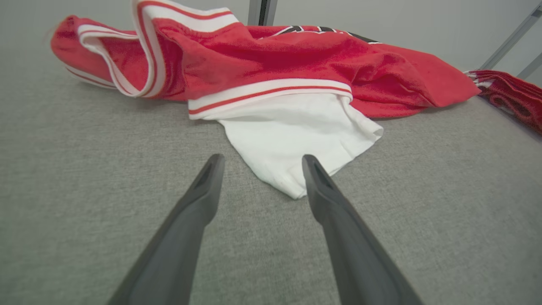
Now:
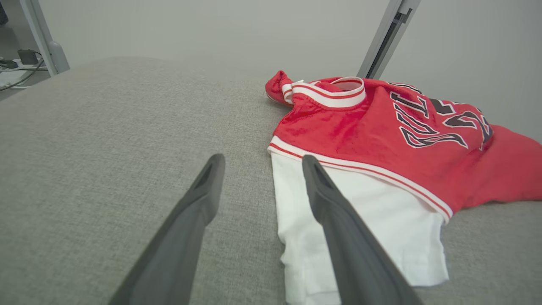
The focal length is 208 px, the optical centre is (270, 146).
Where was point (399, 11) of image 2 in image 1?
out of view
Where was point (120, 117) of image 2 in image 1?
out of view
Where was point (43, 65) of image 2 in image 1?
out of view
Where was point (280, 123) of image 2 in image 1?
moved
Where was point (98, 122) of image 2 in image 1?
out of view
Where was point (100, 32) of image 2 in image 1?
out of view
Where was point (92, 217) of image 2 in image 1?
out of view
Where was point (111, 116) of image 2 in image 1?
out of view
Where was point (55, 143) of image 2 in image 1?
out of view
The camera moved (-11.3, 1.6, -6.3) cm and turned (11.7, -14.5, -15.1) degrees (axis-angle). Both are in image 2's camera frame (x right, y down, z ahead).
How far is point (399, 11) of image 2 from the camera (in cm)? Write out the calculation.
In image 1: out of view, so can't triangulate
Estimated depth ~ 52.4 cm
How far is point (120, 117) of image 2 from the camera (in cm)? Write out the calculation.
In image 1: out of view, so can't triangulate
Estimated depth ~ 21.1 cm
